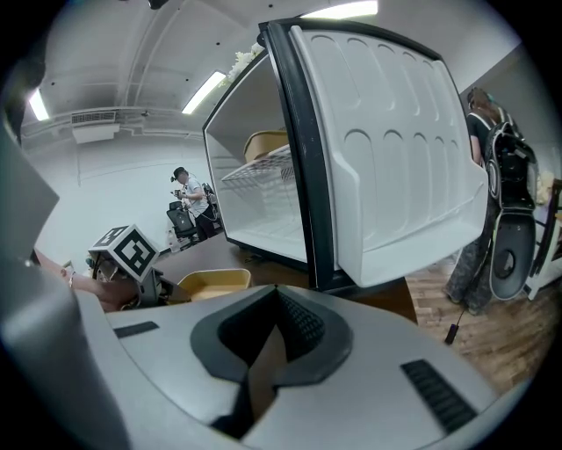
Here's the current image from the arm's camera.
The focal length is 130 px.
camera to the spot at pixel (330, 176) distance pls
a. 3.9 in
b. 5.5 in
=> b
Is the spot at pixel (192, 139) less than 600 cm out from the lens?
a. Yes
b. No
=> a
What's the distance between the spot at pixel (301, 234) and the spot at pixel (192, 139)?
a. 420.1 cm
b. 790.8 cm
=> a
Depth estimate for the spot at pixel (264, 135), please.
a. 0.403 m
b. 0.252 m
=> b
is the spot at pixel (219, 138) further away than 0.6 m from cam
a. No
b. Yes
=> a
